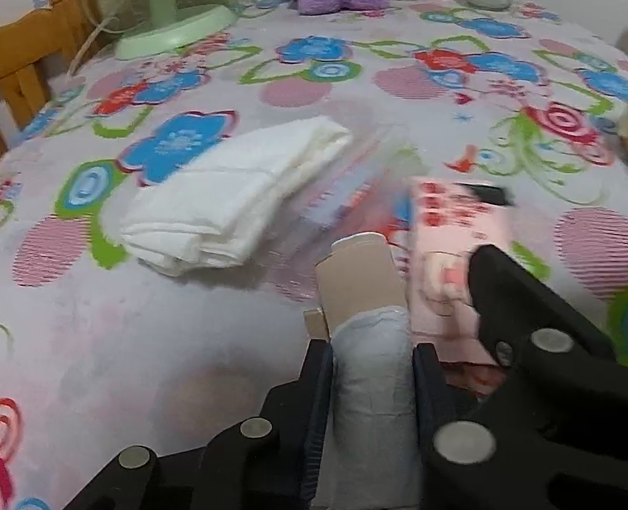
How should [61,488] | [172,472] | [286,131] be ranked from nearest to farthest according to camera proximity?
[172,472] → [61,488] → [286,131]

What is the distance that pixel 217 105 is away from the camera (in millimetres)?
278

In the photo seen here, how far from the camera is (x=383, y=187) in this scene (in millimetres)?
175

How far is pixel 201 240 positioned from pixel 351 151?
0.266ft

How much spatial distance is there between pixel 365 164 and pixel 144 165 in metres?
0.144

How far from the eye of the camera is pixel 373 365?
105 mm

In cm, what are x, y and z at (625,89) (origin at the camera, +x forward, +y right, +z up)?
(26.5, 28.2, 15.5)

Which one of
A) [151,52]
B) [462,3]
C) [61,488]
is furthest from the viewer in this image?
[462,3]

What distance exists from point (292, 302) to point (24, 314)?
0.139 m

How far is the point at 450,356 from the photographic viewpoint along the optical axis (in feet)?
0.402

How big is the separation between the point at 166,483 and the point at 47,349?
119mm

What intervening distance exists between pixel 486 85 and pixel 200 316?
10.12 inches

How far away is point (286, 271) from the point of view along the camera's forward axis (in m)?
0.163

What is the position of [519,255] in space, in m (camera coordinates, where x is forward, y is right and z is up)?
(0.153, 0.085, 0.000)

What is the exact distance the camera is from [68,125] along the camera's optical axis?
0.309 m

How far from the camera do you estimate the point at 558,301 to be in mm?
70

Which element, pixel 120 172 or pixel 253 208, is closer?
pixel 253 208

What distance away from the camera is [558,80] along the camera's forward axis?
0.272m

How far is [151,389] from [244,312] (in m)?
0.047

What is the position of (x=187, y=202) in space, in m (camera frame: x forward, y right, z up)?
(0.140, -0.046, 0.019)

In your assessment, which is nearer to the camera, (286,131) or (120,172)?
(286,131)

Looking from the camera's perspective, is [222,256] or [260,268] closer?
[222,256]

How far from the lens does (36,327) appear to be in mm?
156
